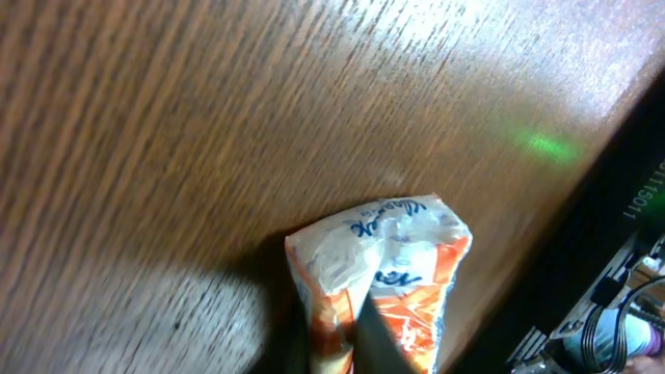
Point (606, 298) is farther from the camera than point (449, 37) by 0.11 m.
The camera depth at point (277, 224) is 0.08 m.
The camera's distance to point (509, 211) comes out to 0.15 m.
The camera depth at point (526, 189) is 0.15 m.
Point (114, 223) has a depth from the camera of 0.06 m.
Point (316, 353) sits 0.08 m from the camera.
